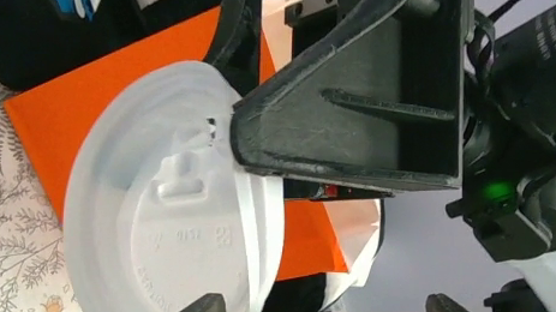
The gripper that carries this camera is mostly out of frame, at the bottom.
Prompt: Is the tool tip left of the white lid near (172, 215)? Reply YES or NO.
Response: NO

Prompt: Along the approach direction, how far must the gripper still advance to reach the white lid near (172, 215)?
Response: about 0.032 m

